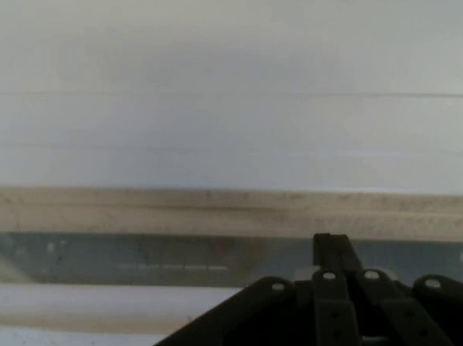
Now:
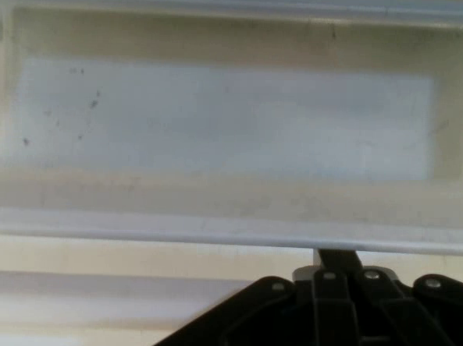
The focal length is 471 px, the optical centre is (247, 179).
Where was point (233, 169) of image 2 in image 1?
out of view
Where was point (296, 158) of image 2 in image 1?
out of view
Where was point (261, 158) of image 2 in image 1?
out of view
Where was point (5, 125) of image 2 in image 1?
out of view
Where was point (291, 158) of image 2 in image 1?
out of view
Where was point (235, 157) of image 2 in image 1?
out of view
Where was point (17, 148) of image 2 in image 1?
out of view
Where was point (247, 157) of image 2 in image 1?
out of view
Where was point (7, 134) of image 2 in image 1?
out of view
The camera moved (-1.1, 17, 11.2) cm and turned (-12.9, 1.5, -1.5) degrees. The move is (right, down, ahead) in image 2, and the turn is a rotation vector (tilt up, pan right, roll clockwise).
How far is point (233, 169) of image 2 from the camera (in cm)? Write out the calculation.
Same point in image 1: out of view, so can't triangulate
Estimated depth ≈ 36.3 cm
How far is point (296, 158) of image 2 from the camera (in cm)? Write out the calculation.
Same point in image 1: out of view, so can't triangulate
Estimated depth ≈ 36.5 cm
